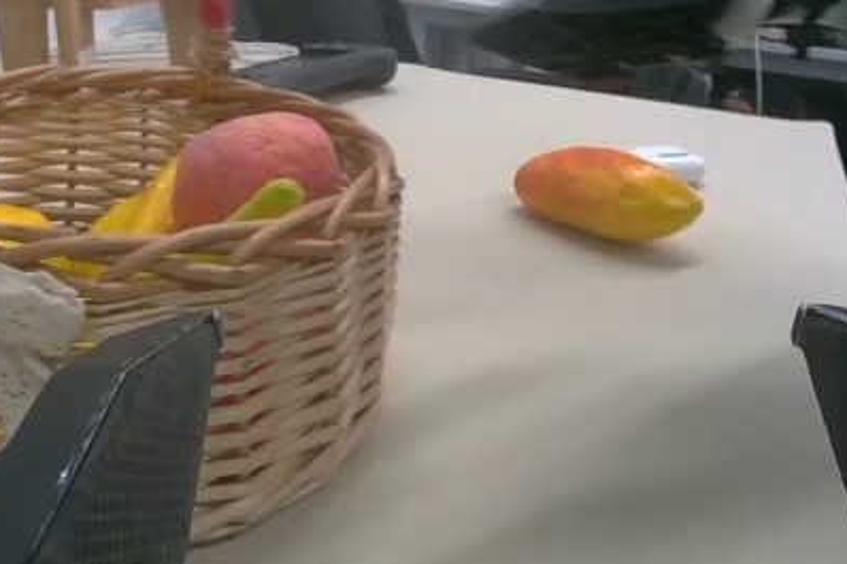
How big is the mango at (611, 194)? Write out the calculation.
True span ~ 10.9 cm
Opposite edges: (524, 165), (692, 221)
Span in pixels = sqrt((692 - 524)**2 + (221 - 165)**2) = 177 px
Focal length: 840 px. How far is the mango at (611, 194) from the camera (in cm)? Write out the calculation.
Distance = focal length * true span / span in pixels = 840 * 10.9 / 177 = 51.7 cm
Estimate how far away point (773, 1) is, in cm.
29.1
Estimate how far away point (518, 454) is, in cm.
31.3
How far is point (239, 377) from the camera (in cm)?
23.2
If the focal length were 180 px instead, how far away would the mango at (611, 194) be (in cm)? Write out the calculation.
Distance = focal length * true span / span in pixels = 180 * 10.9 / 177 = 11.1 cm
